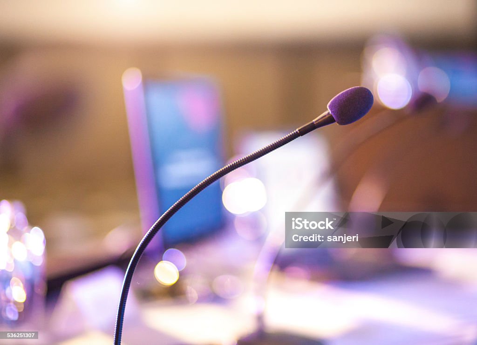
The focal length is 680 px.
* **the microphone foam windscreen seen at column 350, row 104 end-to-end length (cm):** 3
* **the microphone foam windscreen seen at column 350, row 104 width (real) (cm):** 2
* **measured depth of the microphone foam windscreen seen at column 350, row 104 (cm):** 43
